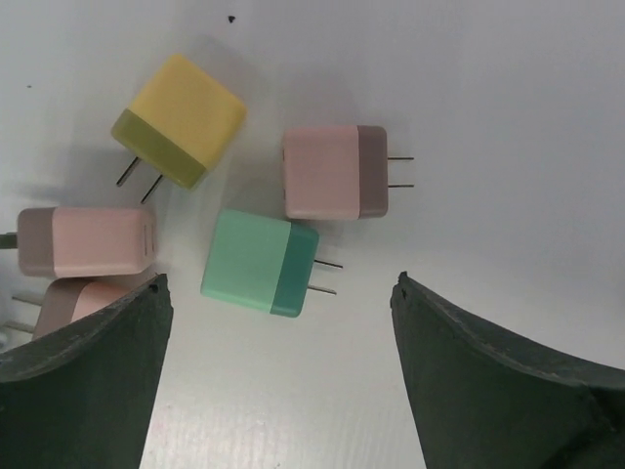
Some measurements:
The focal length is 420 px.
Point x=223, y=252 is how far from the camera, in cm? 17.9 cm
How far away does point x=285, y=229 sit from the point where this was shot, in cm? 18.2 cm
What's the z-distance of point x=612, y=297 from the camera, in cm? 24.3 cm
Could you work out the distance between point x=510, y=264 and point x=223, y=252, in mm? 153 mm
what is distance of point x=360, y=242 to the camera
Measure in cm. 21.6 cm
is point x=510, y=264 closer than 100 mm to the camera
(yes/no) no
